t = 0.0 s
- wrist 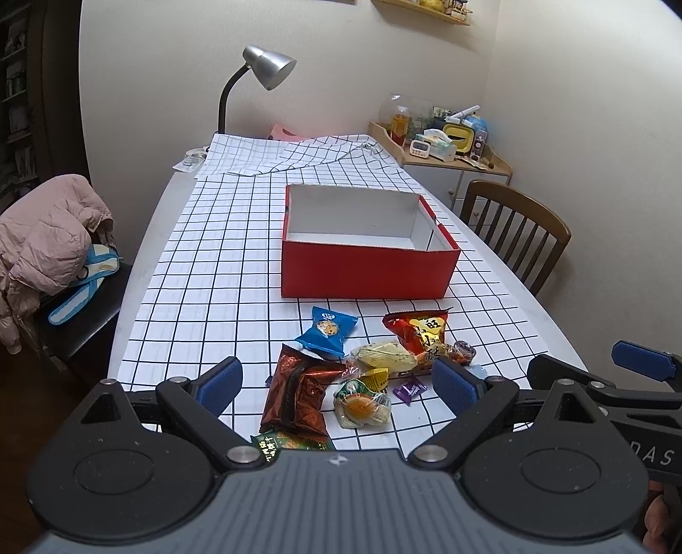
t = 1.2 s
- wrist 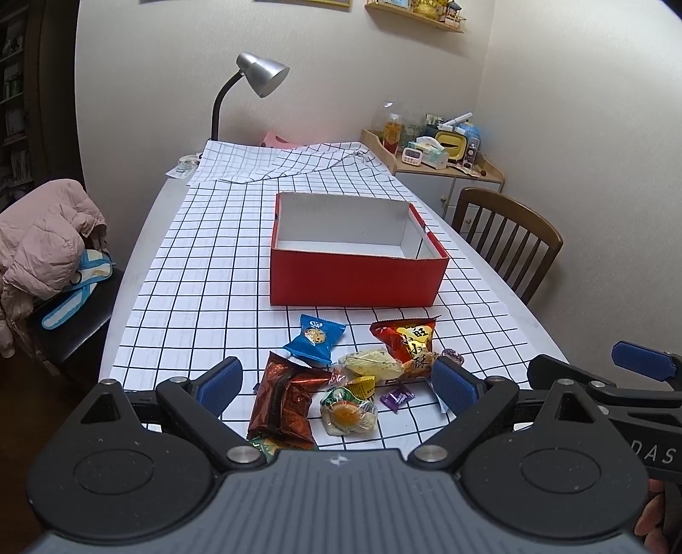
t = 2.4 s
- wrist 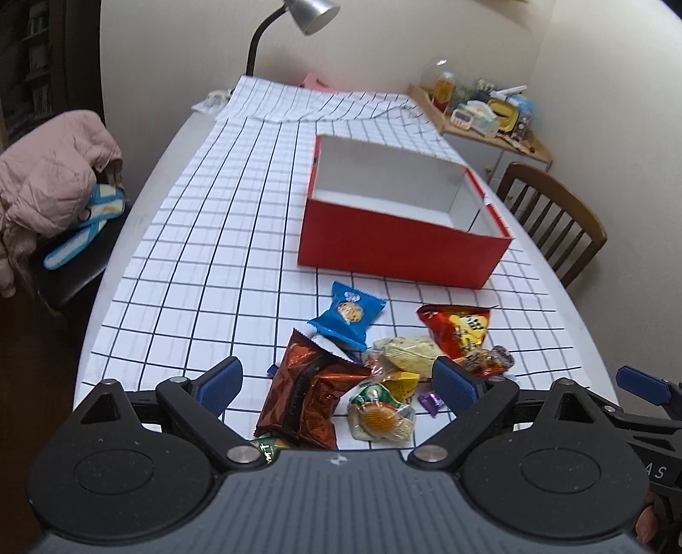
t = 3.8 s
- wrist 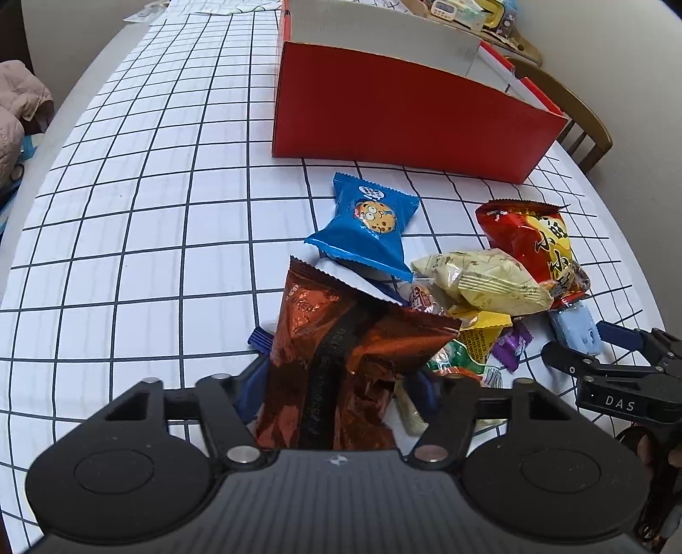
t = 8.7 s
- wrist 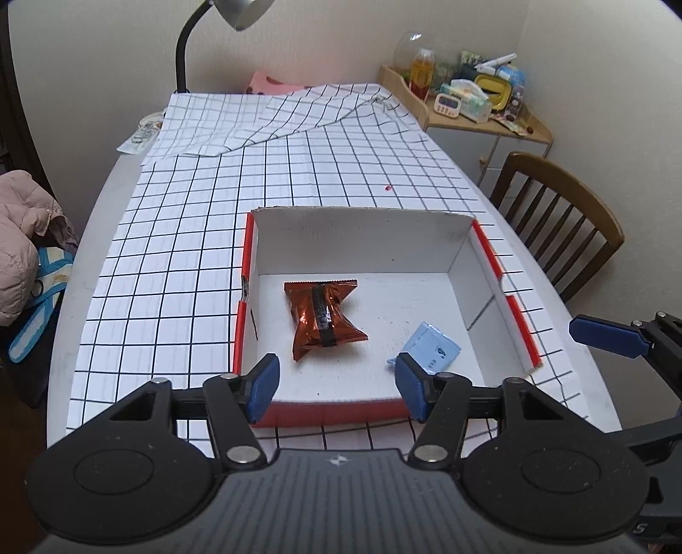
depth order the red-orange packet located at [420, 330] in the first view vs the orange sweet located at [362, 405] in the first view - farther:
the red-orange packet
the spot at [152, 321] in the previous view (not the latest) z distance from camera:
0.172 metres
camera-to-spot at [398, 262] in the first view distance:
0.477 metres
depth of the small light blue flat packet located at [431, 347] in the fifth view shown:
0.361 metres
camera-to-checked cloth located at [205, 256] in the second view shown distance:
0.592 metres
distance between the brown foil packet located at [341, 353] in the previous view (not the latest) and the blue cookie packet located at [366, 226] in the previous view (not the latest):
0.098 metres
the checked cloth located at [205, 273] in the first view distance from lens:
0.534 metres
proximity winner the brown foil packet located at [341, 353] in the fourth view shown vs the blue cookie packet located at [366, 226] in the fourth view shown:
the brown foil packet
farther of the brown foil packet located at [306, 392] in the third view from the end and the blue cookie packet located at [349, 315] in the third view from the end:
the blue cookie packet
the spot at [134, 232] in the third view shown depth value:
0.414 metres
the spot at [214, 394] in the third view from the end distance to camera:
0.108 metres
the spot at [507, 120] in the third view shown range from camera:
1.096 metres
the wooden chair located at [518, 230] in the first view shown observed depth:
1.090 metres
